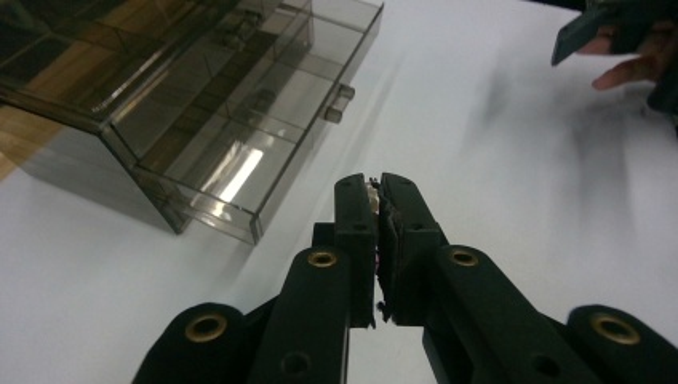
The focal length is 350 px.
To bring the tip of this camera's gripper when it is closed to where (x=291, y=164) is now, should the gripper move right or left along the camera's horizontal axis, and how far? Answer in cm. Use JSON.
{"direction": "left", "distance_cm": 3.8}

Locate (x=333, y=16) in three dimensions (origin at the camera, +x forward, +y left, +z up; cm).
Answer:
(31.8, 0.5, 16.1)

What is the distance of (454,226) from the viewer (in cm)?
25.3

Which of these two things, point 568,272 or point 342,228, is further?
point 568,272

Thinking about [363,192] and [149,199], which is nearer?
[363,192]

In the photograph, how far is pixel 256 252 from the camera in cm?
23.7

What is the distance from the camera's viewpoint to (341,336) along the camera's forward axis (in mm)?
53

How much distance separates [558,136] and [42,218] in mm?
413

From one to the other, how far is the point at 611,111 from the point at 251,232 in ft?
1.132

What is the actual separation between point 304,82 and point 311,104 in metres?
0.031

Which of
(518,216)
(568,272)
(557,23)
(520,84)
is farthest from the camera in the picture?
(557,23)

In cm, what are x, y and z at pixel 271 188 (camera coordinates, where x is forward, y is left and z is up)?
(19.1, 3.7, 0.2)

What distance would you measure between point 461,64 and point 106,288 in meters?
0.358

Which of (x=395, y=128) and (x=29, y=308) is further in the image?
(x=395, y=128)

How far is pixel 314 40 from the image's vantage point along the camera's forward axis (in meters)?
0.351

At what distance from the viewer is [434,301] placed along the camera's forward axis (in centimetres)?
7.7

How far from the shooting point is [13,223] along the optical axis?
0.242 metres

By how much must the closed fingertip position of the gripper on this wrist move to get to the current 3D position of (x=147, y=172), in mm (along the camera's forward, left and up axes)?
(74, 113, 18)

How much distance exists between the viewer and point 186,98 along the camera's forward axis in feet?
0.668

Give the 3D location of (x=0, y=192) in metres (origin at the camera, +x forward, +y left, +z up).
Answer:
(0.254, 0.249, 0.000)

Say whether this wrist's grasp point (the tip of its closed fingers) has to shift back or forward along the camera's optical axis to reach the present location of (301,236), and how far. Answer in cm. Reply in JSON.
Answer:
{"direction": "forward", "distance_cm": 13.1}

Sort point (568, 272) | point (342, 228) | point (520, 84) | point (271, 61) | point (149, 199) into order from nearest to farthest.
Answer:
1. point (342, 228)
2. point (149, 199)
3. point (568, 272)
4. point (271, 61)
5. point (520, 84)

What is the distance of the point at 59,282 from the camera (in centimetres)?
22.1

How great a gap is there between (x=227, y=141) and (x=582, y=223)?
273 millimetres

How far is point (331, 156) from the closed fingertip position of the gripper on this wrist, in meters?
0.174

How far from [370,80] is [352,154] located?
9.2cm

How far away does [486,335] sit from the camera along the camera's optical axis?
5.3 cm
